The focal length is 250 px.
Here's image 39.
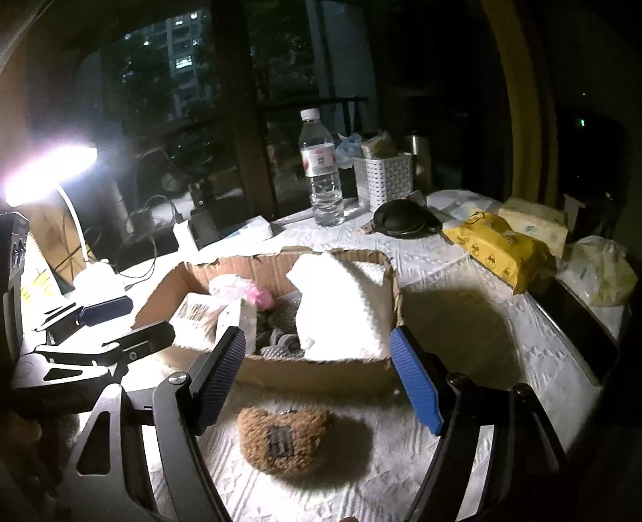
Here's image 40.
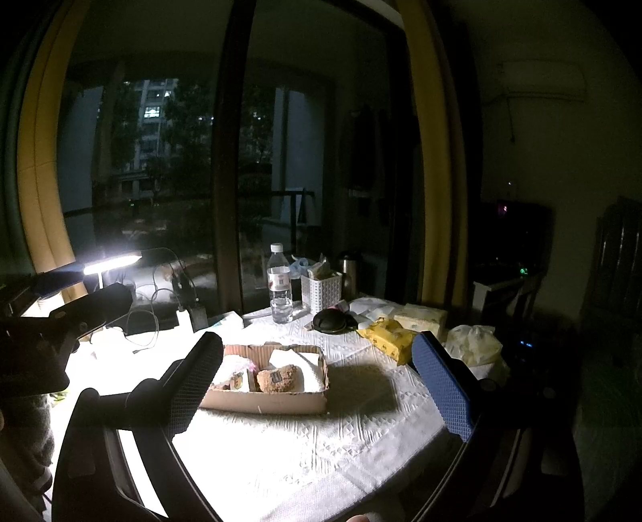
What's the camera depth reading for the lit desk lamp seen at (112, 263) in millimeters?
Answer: 331
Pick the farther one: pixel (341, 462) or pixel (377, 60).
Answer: pixel (377, 60)
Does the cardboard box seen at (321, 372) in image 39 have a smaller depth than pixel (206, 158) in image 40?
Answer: yes
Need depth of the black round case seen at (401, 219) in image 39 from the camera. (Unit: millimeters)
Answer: 374
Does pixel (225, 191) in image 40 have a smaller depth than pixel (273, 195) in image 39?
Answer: no
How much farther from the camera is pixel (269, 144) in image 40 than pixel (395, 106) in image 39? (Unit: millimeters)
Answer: 167
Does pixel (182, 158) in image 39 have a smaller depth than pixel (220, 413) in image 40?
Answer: no
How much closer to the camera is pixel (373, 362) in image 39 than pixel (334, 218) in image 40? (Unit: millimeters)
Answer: 814
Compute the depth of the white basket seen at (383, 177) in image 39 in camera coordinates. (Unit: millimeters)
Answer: 442
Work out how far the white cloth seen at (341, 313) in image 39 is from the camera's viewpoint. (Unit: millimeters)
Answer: 194
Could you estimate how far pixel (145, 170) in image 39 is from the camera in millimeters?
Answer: 436
